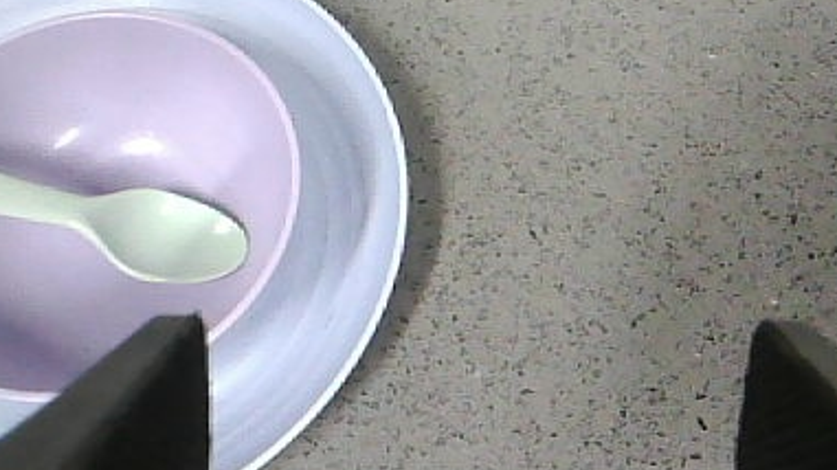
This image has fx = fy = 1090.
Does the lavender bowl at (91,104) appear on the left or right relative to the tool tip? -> Easy: left.
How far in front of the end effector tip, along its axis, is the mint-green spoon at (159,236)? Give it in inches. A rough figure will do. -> About 9 inches.
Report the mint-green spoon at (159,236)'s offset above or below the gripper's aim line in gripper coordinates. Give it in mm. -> Move 100 millimetres down.
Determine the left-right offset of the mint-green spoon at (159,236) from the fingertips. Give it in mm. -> It's 108 millimetres to the left.
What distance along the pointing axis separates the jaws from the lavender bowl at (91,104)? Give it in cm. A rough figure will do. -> Approximately 28 centimetres.
